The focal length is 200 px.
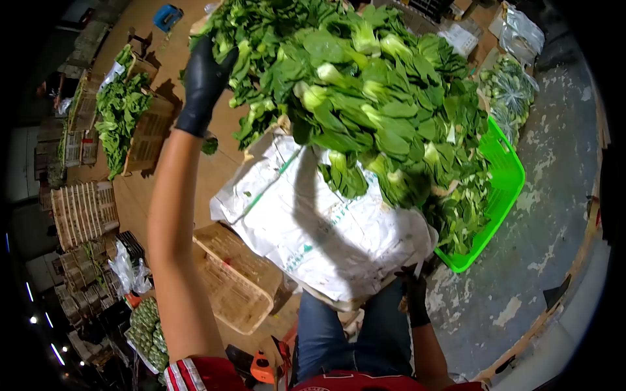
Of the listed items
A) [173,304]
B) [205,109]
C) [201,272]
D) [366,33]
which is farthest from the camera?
[201,272]

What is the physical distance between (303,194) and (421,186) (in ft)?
1.289

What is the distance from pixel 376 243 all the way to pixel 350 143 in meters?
0.374

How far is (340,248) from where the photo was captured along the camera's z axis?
681mm

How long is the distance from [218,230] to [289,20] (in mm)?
1260

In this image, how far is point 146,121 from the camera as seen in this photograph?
101.0 centimetres

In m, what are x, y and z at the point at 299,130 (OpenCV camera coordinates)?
(-0.030, -0.175, 0.522)

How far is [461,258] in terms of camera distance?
74.0 cm

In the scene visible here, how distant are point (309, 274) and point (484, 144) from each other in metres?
1.193

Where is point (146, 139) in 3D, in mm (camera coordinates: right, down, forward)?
(-1277, -436, 1118)

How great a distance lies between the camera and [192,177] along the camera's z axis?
9.49 inches

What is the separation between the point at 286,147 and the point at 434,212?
27.33 inches

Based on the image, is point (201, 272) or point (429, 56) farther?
point (201, 272)

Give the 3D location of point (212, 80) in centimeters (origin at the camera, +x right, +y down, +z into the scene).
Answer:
(-13.1, -15.4, 21.1)

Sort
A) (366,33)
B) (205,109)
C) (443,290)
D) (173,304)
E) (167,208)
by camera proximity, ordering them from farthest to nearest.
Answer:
1. (443,290)
2. (366,33)
3. (205,109)
4. (167,208)
5. (173,304)

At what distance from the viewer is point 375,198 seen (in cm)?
64.3

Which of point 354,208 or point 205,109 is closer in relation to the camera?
point 205,109

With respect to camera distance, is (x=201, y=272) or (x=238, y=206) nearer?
(x=238, y=206)

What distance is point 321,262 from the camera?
2.297ft

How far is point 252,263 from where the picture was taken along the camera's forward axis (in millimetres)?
1215

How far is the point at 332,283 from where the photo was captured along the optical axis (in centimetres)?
69.7

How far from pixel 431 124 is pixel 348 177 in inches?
11.34

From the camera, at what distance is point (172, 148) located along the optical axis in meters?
0.208
